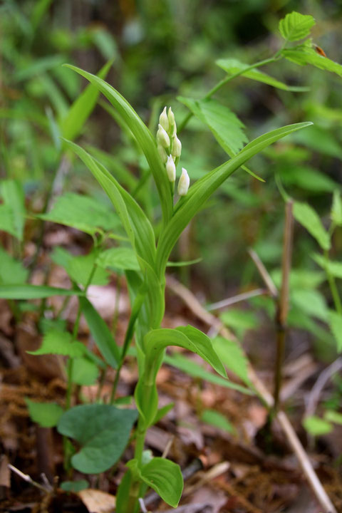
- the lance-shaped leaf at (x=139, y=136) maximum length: 10 cm
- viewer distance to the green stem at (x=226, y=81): 40 cm
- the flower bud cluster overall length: 5 cm
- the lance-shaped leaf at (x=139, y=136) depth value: 35 cm
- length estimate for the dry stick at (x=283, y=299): 17 cm
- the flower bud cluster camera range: 35 cm
